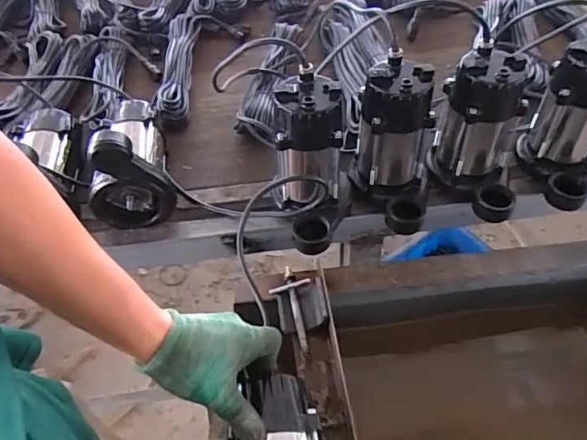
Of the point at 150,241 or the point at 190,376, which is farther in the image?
the point at 150,241

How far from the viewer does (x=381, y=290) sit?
0.673m

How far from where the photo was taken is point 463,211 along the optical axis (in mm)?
781

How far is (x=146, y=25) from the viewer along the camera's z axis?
103.4 cm

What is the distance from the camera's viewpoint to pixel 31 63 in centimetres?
97.5

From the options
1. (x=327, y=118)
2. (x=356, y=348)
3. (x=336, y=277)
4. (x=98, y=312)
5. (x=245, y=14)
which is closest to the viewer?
(x=98, y=312)

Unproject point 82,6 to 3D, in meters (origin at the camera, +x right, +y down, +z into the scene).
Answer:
(-0.473, -0.480, 1.074)

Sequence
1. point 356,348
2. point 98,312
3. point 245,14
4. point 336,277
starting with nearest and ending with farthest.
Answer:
point 98,312 < point 336,277 < point 356,348 < point 245,14

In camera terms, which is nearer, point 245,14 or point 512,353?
point 512,353

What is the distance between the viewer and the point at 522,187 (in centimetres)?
77.5

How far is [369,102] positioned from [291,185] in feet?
0.570

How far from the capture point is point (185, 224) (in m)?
0.743

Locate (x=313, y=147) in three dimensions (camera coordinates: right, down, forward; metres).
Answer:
(0.025, -0.093, 0.620)

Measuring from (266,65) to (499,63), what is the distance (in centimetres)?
44.0

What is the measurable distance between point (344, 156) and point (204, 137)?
255 millimetres

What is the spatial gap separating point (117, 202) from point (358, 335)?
0.406 metres

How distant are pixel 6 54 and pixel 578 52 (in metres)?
1.045

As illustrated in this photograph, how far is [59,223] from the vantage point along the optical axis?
38.5cm

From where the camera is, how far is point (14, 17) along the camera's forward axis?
1.119 metres

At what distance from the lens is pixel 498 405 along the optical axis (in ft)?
2.592

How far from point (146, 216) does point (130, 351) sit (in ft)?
1.130

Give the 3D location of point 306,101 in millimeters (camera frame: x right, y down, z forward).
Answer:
(16, -147, 598)

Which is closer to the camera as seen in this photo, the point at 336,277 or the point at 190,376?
the point at 190,376
